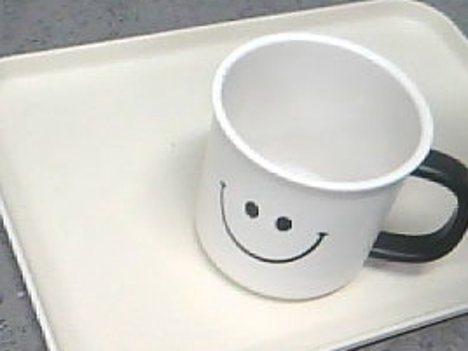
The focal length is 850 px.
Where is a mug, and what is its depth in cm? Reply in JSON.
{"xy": [320, 131], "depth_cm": 42.0}
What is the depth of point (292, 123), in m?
0.416
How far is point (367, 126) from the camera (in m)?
0.405
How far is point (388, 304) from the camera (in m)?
0.409
